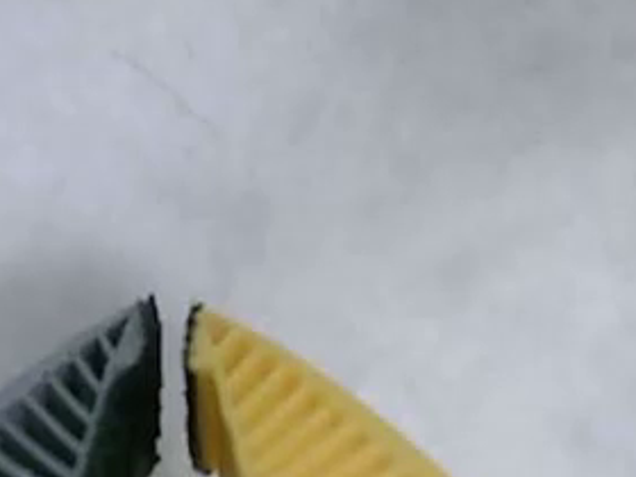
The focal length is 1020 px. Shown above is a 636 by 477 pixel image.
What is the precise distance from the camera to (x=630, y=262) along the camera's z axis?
16.0cm

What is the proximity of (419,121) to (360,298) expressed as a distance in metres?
0.03

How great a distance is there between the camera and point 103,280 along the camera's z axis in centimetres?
16.5

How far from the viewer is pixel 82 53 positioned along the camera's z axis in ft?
0.55

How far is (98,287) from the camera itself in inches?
6.52

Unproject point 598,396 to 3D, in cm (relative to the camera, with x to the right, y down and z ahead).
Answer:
(4.1, 2.3, 15.9)

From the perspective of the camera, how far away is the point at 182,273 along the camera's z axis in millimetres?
165

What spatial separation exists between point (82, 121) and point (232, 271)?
0.04 meters

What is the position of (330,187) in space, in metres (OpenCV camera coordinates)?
(0.002, -0.008, 0.164)

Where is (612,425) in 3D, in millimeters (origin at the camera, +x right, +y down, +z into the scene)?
(43, 27, 158)

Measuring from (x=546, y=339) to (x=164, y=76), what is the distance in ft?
0.24

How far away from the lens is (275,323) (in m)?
0.16

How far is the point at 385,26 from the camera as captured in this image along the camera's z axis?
16.5cm

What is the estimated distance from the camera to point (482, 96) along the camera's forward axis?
6.40 inches

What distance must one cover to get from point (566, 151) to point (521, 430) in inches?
1.69

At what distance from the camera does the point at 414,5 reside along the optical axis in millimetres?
165

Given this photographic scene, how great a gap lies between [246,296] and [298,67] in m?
0.04
